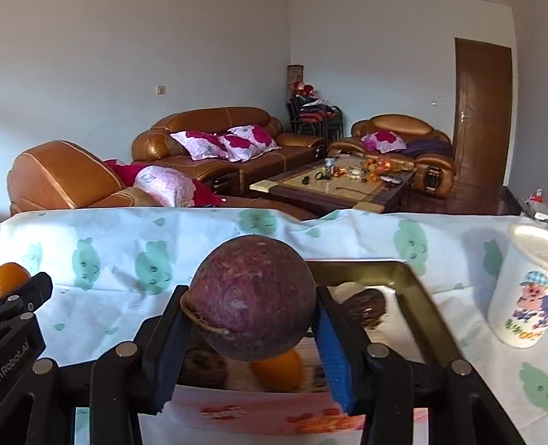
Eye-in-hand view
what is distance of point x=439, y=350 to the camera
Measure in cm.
Approx. 18.5 cm.
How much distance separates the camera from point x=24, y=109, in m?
Approx. 1.473 m.
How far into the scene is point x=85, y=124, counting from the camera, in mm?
Approx. 1980 mm.
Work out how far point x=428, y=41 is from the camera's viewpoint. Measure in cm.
Approx. 316.3 cm.
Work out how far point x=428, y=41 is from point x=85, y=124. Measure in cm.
Approx. 431.1 cm.
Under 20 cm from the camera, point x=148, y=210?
No.
